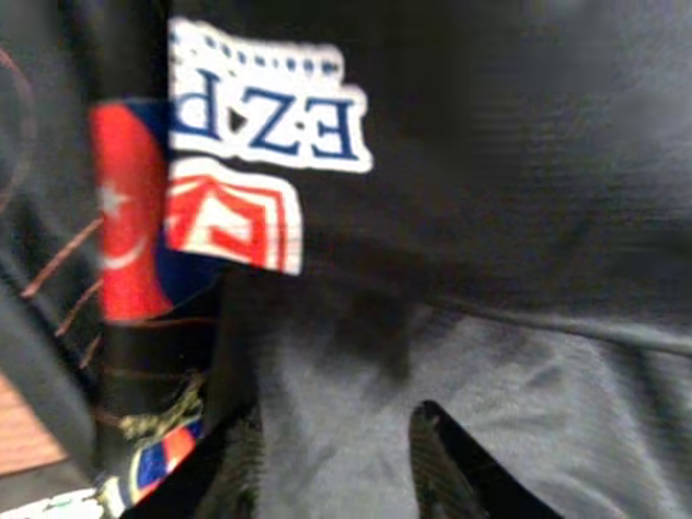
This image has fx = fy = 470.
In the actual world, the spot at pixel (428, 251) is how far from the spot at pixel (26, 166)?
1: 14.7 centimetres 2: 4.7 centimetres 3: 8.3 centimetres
3
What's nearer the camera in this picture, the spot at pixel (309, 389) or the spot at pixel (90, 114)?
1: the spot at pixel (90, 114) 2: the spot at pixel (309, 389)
1
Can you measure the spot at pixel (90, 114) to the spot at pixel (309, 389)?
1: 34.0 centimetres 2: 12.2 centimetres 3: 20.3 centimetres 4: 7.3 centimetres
4
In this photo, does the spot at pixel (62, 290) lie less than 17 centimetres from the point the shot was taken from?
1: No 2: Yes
2
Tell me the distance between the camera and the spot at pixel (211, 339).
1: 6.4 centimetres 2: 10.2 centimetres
2
